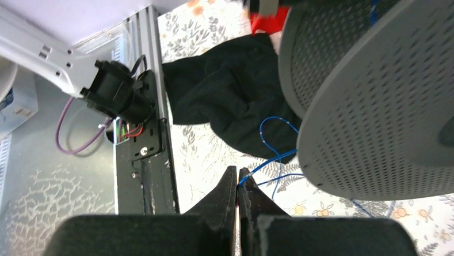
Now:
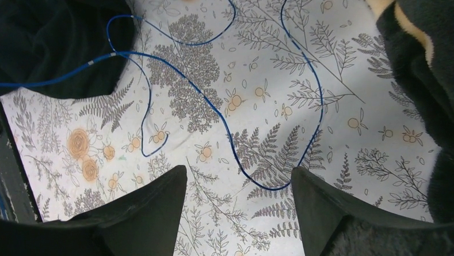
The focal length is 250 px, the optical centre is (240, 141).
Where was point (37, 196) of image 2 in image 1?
hidden
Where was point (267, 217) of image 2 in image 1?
out of view
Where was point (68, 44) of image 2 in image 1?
[272, 120]
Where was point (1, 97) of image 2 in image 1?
[171, 124]
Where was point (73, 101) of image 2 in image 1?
[243, 155]
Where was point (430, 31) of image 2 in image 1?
out of view
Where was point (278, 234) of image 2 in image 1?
out of view
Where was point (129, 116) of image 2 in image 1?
[297, 187]
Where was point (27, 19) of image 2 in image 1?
[239, 88]
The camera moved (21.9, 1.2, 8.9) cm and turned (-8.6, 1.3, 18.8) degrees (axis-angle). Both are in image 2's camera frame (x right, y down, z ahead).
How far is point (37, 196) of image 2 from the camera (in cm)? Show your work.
In image 1: hidden, so can't triangulate
Estimated depth ≈ 35.0 cm
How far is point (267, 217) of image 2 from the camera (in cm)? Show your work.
In image 1: out of view, so can't triangulate
Estimated depth ≈ 23.0 cm
